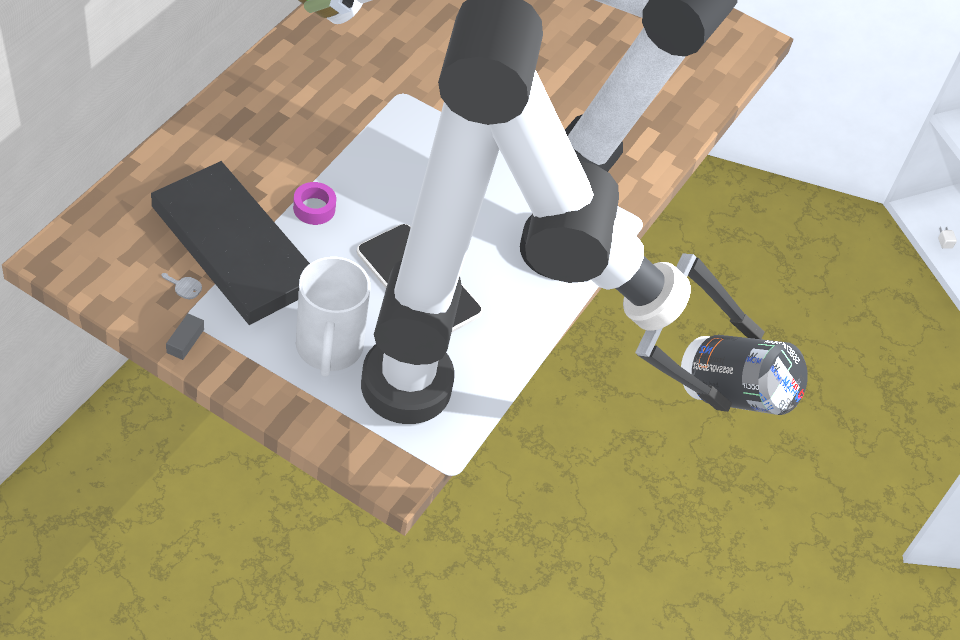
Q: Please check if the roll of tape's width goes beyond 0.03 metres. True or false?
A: True
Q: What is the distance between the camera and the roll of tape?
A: Maybe 1.82 metres.
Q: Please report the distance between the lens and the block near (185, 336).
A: That's 1.69 metres.
